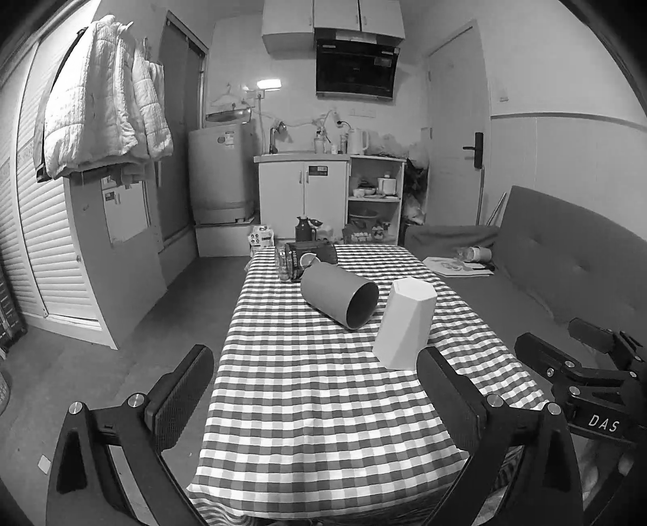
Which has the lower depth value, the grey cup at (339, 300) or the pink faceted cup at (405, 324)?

The pink faceted cup.

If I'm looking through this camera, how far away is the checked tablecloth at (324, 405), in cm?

22.8 cm.

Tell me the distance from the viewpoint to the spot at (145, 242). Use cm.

121.2 cm.

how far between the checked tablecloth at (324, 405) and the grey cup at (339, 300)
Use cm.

13.7 cm.

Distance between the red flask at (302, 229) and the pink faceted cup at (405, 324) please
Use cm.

147.6 cm.

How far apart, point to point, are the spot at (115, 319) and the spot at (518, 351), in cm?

137.9 cm.

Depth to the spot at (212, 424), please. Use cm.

19.7 cm.

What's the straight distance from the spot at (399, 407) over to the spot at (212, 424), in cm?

18.8 cm.

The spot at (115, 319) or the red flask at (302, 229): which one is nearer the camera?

The spot at (115, 319).

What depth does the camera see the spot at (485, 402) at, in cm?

6.3 cm.

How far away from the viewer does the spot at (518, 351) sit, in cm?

11.7 cm.

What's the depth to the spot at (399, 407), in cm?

21.8 cm.

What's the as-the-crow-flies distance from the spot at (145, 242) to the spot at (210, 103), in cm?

162.9 cm.

